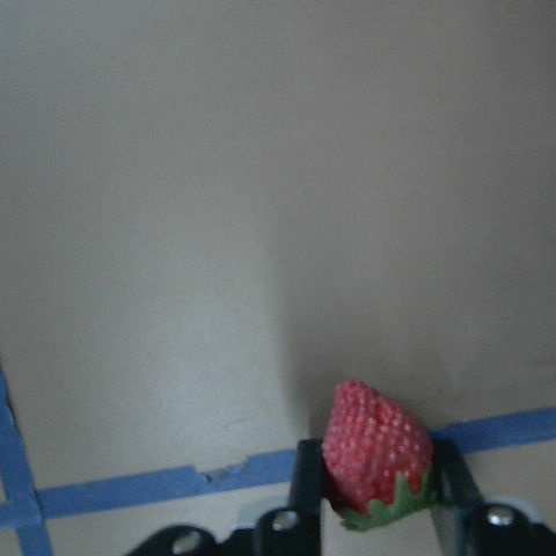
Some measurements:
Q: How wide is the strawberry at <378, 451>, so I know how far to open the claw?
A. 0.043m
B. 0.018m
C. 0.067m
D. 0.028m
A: D
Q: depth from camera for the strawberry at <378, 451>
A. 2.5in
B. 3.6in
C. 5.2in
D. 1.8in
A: C
